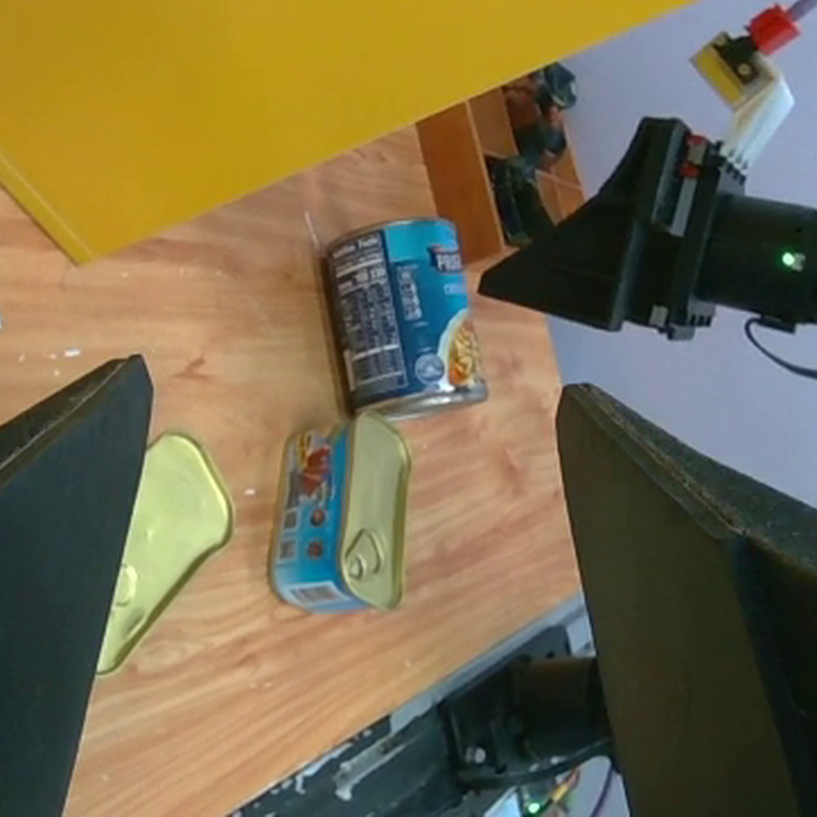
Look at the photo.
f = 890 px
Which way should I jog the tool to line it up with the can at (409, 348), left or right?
Going by the photo, right.
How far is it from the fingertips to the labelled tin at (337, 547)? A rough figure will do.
Around 31cm, I'd say.
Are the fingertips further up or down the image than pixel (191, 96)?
The fingertips are further down in the image.
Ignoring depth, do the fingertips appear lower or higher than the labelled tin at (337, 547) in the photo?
In the photo, the fingertips appear higher than the labelled tin at (337, 547).
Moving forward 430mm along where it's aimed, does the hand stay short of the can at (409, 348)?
no
